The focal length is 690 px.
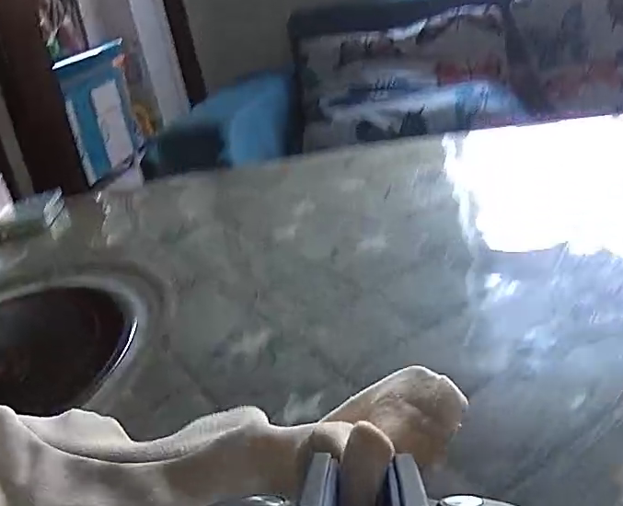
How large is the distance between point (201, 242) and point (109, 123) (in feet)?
10.55

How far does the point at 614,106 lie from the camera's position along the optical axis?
1660mm

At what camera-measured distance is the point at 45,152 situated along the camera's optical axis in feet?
8.36

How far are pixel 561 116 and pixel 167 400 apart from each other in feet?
5.32

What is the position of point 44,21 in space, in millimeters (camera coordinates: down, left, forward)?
(-1317, 1511, 3463)

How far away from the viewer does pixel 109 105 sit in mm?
3473

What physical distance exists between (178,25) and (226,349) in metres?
2.07

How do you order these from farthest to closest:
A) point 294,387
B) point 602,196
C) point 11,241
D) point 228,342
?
point 11,241
point 602,196
point 228,342
point 294,387

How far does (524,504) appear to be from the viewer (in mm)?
205

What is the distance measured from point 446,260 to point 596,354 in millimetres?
127

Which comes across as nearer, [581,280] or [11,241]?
[581,280]

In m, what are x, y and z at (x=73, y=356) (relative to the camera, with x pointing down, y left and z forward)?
(0.059, 0.143, 0.384)

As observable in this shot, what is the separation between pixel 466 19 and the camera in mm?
1817

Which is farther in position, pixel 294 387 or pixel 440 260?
pixel 440 260

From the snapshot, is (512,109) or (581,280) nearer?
(581,280)

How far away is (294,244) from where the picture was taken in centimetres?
45.5

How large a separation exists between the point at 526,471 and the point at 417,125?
1518 millimetres

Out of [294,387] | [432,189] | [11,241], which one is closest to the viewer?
[294,387]

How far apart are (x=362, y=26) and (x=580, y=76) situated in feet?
2.16

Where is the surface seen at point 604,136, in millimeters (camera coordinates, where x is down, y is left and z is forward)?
(-99, -238, 515)

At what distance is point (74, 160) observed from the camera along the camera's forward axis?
2690mm

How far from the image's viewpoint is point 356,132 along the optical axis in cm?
171.4

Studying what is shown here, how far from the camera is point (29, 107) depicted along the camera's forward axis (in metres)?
2.46
